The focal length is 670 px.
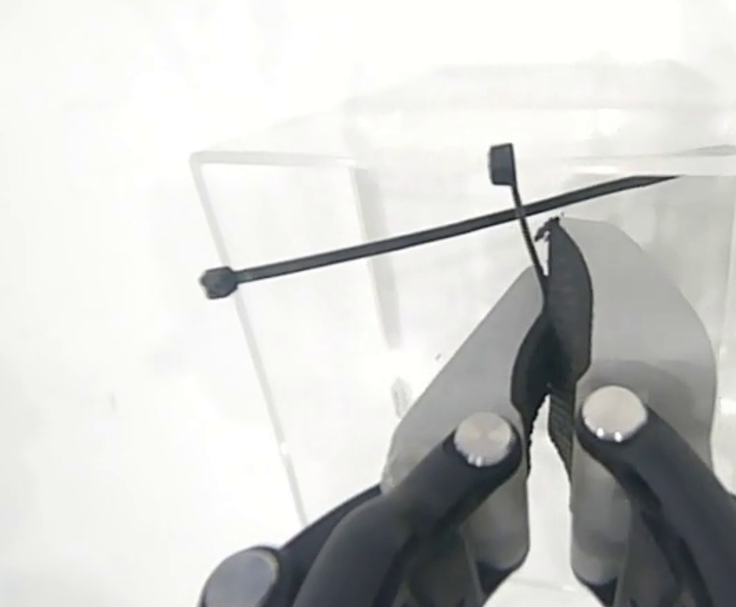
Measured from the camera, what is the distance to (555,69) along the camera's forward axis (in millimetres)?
116

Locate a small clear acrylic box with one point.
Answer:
[320,408]

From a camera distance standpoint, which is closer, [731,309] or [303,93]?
[731,309]

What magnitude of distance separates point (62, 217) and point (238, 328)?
2.17 inches

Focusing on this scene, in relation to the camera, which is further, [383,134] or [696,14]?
[383,134]

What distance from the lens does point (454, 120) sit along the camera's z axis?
13.2 cm

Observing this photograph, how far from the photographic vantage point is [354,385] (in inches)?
7.23

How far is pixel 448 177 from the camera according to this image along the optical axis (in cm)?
13.9

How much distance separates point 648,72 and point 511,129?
0.030 metres

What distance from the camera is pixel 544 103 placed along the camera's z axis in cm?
12.0

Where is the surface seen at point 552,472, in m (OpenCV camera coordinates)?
(0.052, 0.047, 0.167)

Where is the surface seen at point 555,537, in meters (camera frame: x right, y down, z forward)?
(0.057, 0.069, 0.179)

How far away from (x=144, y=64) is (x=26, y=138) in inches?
1.84

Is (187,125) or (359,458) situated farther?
(359,458)

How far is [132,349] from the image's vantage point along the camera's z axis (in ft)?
0.714

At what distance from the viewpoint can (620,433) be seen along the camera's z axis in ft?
0.225

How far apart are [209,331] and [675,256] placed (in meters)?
0.133

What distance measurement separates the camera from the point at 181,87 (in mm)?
161
